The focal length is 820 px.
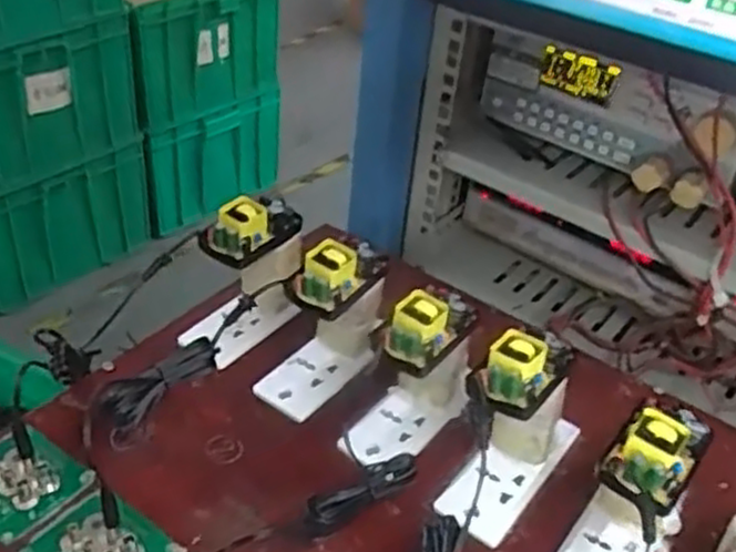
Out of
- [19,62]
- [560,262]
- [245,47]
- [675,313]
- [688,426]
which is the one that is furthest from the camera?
[245,47]

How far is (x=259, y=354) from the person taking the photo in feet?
1.932

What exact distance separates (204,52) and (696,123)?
144.6 centimetres

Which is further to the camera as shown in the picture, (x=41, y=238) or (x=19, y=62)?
(x=41, y=238)

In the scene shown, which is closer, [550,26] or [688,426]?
[688,426]

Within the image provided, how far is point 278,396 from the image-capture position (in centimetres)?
55.6

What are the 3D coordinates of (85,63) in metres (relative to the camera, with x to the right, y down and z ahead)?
(-0.539, -0.406, 1.554)

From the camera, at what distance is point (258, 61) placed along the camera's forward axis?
6.183 feet

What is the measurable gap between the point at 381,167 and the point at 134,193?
1.260 meters

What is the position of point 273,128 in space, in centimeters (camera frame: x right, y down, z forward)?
(-24.0, -37.4, 207.1)

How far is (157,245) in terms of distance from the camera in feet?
6.091

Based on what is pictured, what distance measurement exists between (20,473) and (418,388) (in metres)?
0.257

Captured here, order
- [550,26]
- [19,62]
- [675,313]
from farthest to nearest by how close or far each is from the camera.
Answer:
1. [19,62]
2. [675,313]
3. [550,26]

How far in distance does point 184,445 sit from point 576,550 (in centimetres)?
24.8

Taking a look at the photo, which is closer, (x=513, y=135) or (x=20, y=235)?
(x=513, y=135)

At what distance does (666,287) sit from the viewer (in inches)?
27.71

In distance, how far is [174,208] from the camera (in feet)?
6.492

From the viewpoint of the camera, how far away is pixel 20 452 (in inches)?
19.43

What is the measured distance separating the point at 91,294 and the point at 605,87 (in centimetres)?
138.2

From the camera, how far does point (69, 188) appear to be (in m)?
1.684

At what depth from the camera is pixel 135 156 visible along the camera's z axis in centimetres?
178.1

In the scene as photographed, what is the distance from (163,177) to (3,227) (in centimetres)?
38.1

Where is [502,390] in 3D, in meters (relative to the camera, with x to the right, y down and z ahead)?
(0.075, 0.064, 0.459)
